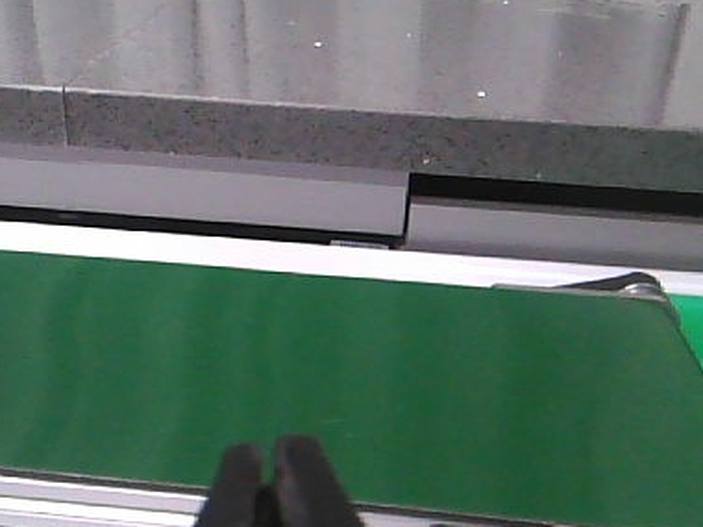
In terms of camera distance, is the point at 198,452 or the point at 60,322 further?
the point at 60,322

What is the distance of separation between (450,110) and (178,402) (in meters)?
0.31

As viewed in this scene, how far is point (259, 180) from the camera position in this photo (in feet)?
1.94

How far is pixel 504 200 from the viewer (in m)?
0.60

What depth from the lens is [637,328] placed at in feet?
1.28

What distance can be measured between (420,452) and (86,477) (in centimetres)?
10.9

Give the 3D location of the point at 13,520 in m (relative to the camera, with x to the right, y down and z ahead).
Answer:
(-0.108, 0.082, 0.284)

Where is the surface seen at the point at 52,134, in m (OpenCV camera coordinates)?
(-0.189, -0.082, 0.563)

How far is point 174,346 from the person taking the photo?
1.147 feet

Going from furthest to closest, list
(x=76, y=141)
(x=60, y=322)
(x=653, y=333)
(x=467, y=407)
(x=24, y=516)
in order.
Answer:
(x=76, y=141) → (x=653, y=333) → (x=60, y=322) → (x=467, y=407) → (x=24, y=516)

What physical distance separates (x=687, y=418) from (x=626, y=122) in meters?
0.27

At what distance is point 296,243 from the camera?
0.61 meters

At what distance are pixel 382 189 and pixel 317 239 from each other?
57 mm

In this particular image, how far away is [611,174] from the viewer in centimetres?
56.9

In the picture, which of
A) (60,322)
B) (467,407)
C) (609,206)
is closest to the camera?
(467,407)

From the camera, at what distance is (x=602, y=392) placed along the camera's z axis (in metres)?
0.35

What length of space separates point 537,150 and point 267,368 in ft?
0.94

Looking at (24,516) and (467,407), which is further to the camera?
(467,407)

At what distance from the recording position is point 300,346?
1.172 feet

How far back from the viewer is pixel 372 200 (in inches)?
23.44

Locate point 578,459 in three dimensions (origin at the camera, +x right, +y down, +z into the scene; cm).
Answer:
(7.4, 6.4, 30.9)

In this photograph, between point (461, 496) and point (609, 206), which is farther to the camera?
point (609, 206)

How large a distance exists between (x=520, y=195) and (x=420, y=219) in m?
0.07
